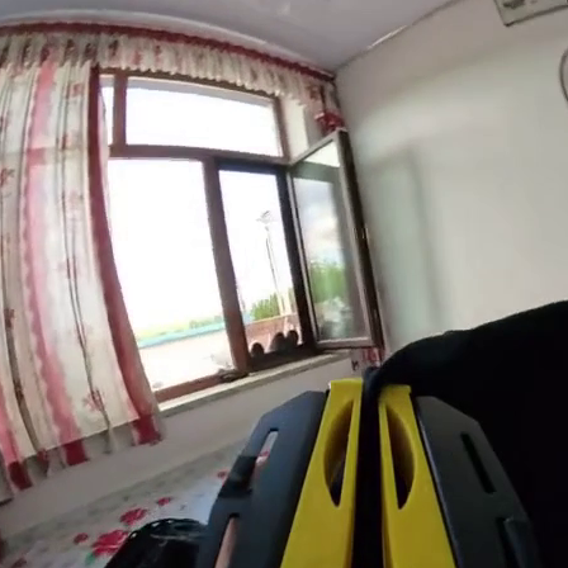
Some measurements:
Q1. Taking pixel [422, 526] as the closer one, how much farther is pixel [112, 104], in centimeters? A rough figure will do. Spell it out.
A1. Two hundred ten centimetres

Q2. Give an estimate of the distance between pixel [112, 104] and pixel [476, 561]. (Unit: centimeters) A rough figure will do. Spell it out.
A2. Two hundred seventy-three centimetres

Q3. Tell me the distance from the viewpoint to pixel [476, 561]. (Unit: centimeters) A rough figure will do. Spell it out.
A3. Five centimetres

